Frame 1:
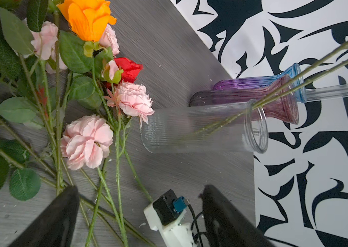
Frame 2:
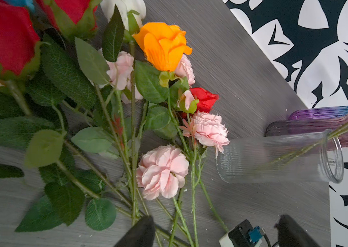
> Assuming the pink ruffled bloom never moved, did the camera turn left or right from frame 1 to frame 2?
Left
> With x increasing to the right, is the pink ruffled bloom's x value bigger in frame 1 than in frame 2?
No
